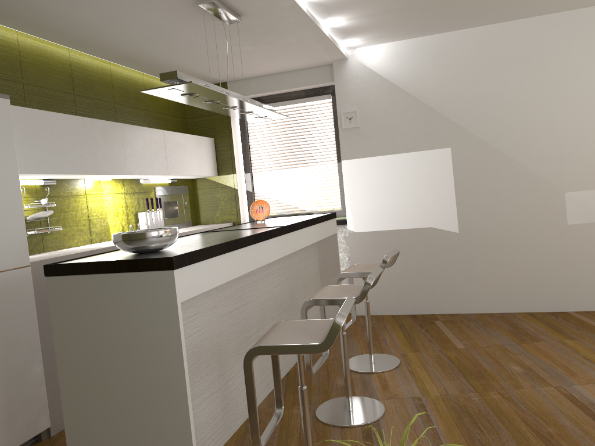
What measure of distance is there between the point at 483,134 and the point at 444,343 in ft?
6.72

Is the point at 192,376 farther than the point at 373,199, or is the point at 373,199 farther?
the point at 373,199

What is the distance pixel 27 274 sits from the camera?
3074 mm

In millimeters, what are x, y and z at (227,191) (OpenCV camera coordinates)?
(-802, -363, 5900)

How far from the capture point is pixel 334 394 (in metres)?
3.41

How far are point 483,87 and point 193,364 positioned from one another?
12.5 ft

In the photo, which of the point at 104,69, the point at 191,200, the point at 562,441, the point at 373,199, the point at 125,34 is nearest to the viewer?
the point at 562,441

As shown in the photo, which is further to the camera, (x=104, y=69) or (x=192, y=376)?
(x=104, y=69)

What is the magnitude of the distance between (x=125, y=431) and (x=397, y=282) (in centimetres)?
355

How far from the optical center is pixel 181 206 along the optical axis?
571 cm

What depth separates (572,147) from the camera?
4.72 metres

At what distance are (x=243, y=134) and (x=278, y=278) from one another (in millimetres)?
2584

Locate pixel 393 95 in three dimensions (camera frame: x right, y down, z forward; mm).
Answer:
(957, -1276, 5157)

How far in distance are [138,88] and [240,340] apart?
3090mm

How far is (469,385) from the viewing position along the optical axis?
334cm

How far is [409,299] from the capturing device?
17.3 ft

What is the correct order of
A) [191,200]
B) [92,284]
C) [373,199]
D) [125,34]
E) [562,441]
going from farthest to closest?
[191,200], [373,199], [125,34], [562,441], [92,284]

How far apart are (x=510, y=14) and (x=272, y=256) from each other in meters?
3.22

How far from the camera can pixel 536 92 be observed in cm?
477

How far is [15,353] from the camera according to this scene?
2.95 meters

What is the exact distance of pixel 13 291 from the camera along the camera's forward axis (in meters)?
2.97

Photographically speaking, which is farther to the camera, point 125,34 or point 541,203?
point 541,203

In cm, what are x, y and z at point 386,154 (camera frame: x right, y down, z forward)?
(90, -69, 523)
